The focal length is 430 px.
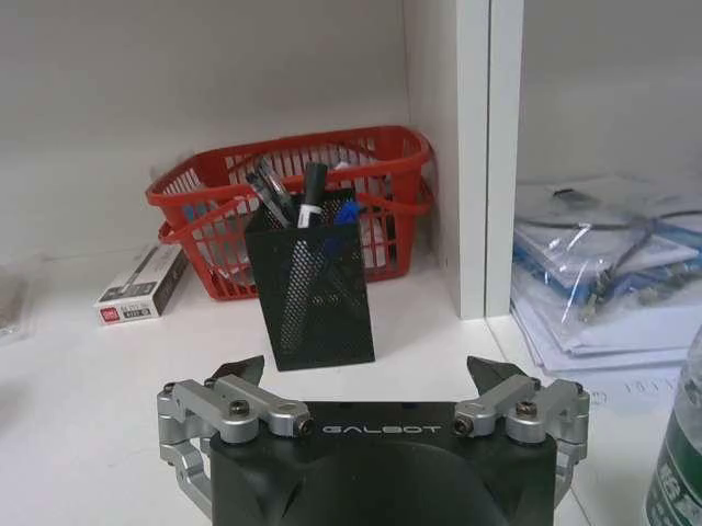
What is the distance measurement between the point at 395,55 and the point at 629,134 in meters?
0.294

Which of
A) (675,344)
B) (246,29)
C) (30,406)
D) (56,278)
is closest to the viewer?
(675,344)

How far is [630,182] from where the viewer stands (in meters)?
0.498

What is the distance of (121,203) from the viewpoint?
0.542m

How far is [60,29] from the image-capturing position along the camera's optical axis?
0.451 metres

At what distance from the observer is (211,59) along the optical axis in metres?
0.466

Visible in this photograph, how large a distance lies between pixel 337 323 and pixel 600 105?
42.2 cm

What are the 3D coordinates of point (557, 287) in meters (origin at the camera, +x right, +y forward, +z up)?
(0.158, 0.320, -0.016)

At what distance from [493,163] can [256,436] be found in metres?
0.229

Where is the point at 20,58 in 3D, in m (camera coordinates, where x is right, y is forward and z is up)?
(-0.354, 0.464, 0.226)

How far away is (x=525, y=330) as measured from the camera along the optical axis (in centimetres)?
31.0

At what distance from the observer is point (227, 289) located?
0.404 metres

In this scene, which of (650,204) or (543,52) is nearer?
(650,204)

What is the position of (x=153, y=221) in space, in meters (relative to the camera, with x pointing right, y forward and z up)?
(-0.250, 0.554, 0.058)

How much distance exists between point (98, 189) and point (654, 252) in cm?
58.9

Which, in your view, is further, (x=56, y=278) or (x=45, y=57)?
(x=56, y=278)

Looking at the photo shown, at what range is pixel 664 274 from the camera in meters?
0.313

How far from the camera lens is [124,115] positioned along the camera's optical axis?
492 millimetres

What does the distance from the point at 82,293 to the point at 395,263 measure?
348 mm

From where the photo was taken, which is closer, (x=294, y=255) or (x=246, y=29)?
(x=294, y=255)

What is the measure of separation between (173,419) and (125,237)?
0.475 m

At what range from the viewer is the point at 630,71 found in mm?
475

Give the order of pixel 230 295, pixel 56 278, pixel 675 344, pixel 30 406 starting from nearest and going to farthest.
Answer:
pixel 675 344
pixel 30 406
pixel 230 295
pixel 56 278
